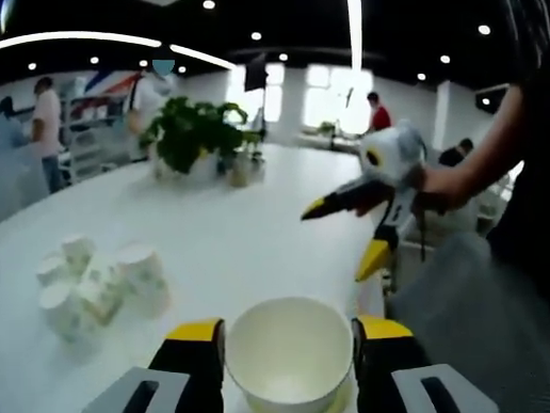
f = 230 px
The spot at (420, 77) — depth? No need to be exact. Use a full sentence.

By my estimate, the spot at (420, 77) is 3546 mm from the camera.

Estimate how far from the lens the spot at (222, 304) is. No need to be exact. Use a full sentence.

The distance between the lens and the spot at (222, 304) is 284 mm.

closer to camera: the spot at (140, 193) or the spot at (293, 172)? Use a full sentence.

Of the spot at (140, 193) and the spot at (293, 172), nearest the camera position is the spot at (140, 193).

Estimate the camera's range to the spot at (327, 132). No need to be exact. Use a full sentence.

Along the camera's viewing axis, the spot at (327, 132) is 3893 mm out.

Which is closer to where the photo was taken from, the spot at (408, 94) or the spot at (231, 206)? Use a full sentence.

Between the spot at (408, 94) and the spot at (231, 206), the one more in the foreground is the spot at (231, 206).

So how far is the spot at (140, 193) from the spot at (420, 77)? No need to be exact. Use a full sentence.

The real-world distance between the spot at (140, 193) and the spot at (420, 77) is approximately 5342 mm.

